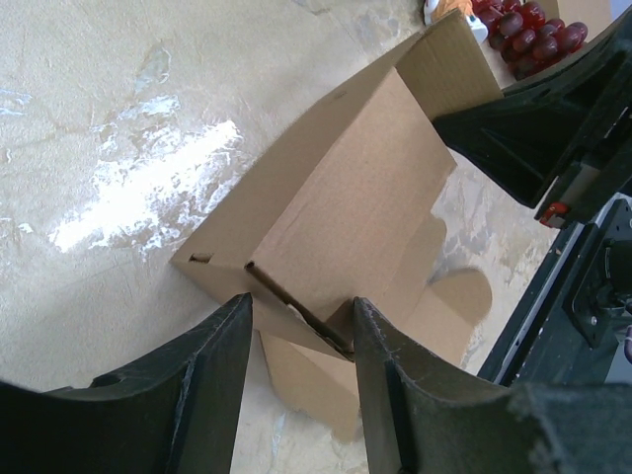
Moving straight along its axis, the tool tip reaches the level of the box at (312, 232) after 1.4 cm.
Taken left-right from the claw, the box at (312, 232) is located 0.5 cm right.
